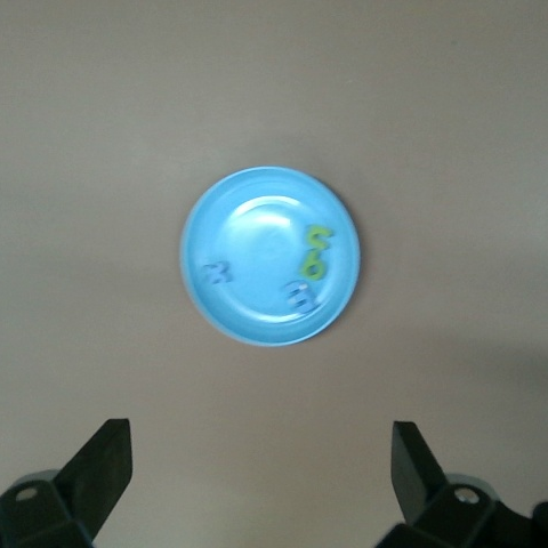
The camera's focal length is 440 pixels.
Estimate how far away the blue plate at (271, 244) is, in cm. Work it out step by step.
Actual span ≈ 20.2 cm
Edges: (180, 256), (359, 256)
Span in pixels = 359 − 180 = 179 px
Distance = focal length × actual span / span in pixels = 440 × 20.2 / 179 = 49.7 cm
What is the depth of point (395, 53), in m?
0.456
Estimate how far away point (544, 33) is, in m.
0.428
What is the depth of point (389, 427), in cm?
51.5
